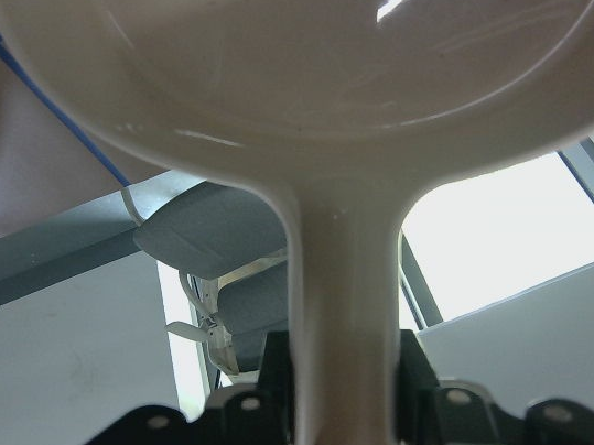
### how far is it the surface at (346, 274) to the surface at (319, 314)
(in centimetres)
around 1.2 cm

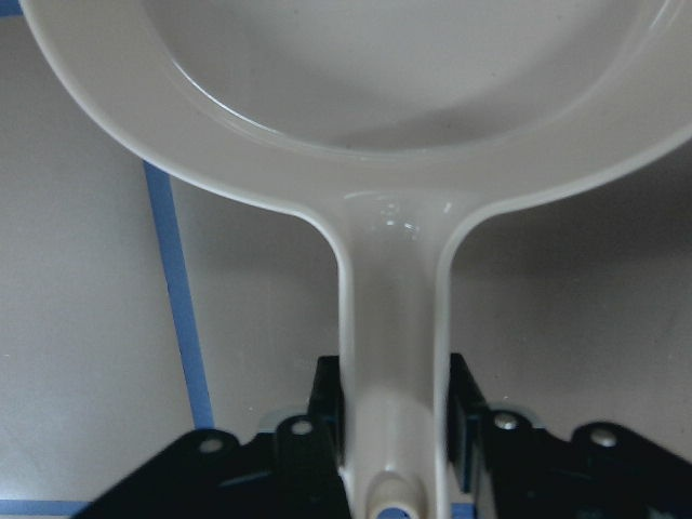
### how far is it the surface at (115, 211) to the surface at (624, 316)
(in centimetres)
around 21.6 cm

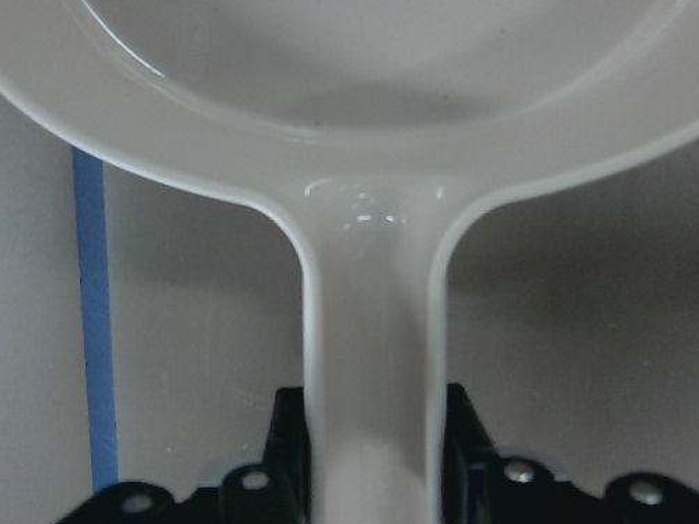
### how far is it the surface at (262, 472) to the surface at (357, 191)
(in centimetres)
around 6.6 cm

